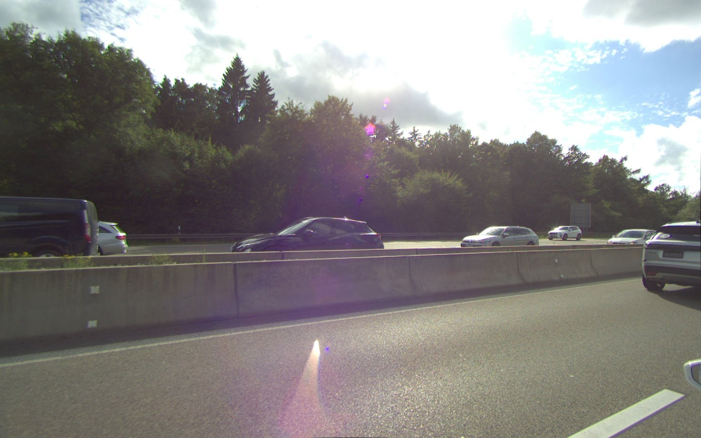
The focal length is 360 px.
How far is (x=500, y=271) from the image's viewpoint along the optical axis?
8851 mm

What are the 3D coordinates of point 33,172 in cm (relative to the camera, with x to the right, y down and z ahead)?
(-2377, -348, 2668)

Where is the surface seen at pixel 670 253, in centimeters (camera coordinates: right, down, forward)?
(574, 55, 650)

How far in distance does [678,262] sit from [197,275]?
828cm

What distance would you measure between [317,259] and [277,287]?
865mm

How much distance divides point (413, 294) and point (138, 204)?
28706 millimetres

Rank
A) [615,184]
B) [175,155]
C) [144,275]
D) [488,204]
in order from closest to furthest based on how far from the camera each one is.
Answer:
[144,275] → [175,155] → [488,204] → [615,184]

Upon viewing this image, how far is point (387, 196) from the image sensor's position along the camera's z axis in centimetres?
4237

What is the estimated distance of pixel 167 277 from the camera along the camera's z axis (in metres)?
5.20

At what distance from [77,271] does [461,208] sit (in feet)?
157

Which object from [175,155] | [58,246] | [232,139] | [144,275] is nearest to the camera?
[144,275]

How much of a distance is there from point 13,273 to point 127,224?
34.1ft

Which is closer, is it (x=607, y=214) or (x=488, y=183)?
(x=488, y=183)

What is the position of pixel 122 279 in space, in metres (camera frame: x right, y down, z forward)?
(-3.15, 0.76, 4.93)

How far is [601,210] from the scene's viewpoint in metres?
67.0

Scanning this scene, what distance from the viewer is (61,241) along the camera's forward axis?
9.45 metres

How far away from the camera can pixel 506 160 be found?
251 ft

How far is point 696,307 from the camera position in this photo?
22.1 feet

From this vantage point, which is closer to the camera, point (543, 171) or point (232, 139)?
point (232, 139)

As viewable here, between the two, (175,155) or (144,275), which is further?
(175,155)

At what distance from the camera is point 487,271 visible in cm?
865

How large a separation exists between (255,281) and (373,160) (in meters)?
32.6

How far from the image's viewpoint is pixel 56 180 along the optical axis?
27.9 meters
